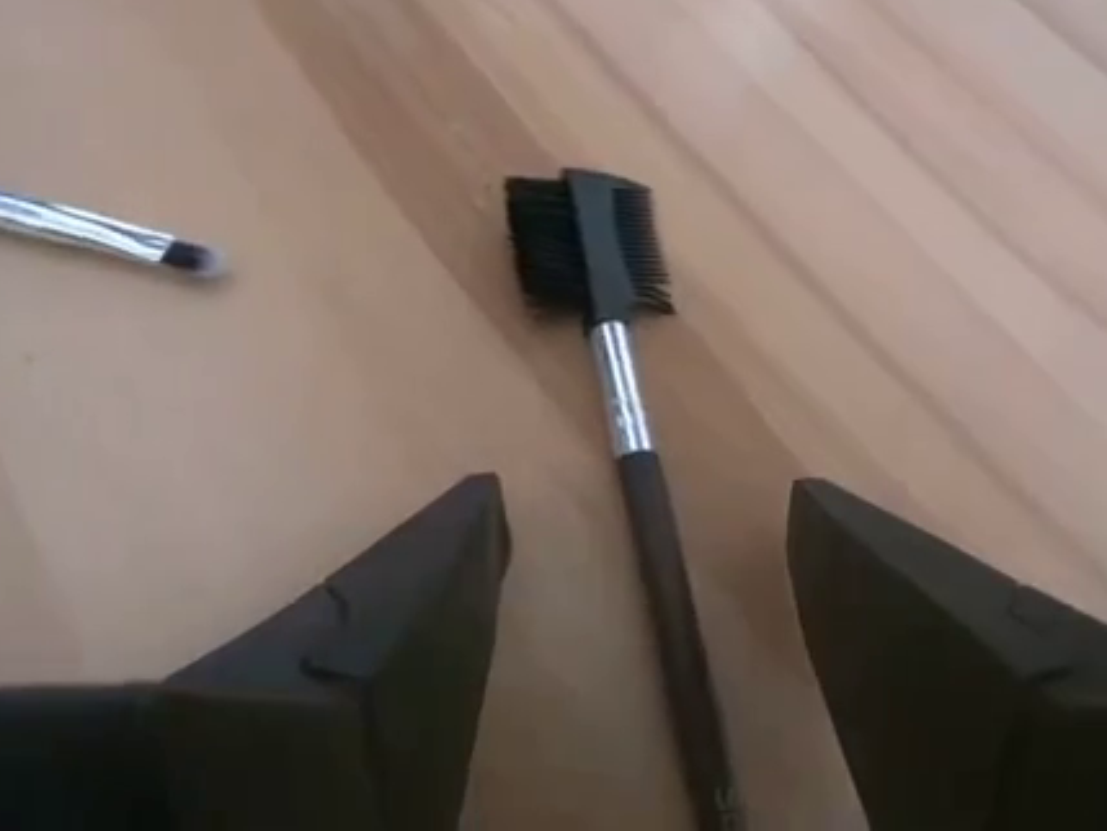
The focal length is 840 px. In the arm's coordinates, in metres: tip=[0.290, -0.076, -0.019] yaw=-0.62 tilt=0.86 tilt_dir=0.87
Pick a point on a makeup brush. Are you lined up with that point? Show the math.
Makeup brush: pixel (592, 272)
Going straight down, the gripper lands at: (651, 513)
Gap right in the image ~ -0.008 m
Gap up in the image ~ 0.035 m
Image right, in the arm's axes = (cos(yaw), sin(yaw)) = (cos(-0.62), sin(-0.62)) = (0.814, -0.581)
Image up, in the arm's axes = (-sin(yaw), cos(yaw)) = (0.581, 0.814)
Move = gap right * image right + gap up * image up = -0.008 * (0.814, -0.581) + 0.035 * (0.581, 0.814) = (0.014, 0.033) m
Target = tip + move = (0.290, -0.076) + (0.014, 0.033) = (0.304, -0.043) m
Distance to move = sqrt(0.014**2 + 0.033**2) = 0.036 m
Lined up (within 0.02 m)? 0.036 >= 0.02, so no
